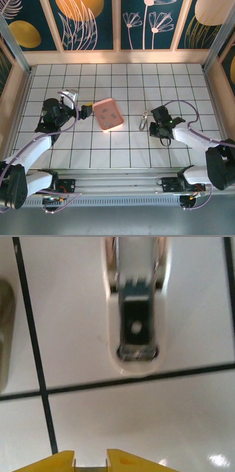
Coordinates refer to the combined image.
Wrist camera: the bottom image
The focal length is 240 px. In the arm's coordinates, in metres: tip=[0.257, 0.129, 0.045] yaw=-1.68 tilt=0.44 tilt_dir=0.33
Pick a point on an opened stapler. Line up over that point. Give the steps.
Opened stapler: pixel (133, 301)
Spot straight below the gripper: (103, 434)
Error right in the image ≈ 0.017 m
Error up in the image ≈ 0.064 m
Image right, in the arm's axes = (cos(yaw), sin(yaw)) = (cos(-1.68), sin(-1.68)) = (-0.109, -0.994)
Image up, in the arm's axes = (-sin(yaw), cos(yaw)) = (0.994, -0.109)
Move = error right · image right + error up · image up = 0.017 · (-0.109, -0.994) + 0.064 · (0.994, -0.109) = (0.062, -0.024) m
Target = tip + move = (0.257, 0.129) + (0.062, -0.024) = (0.319, 0.105) m
Distance to move = √(0.062² + (-0.024)²) = 0.066 m
Lined up before the move (within 0.02 m)? 0.066 ≥ 0.02, so no
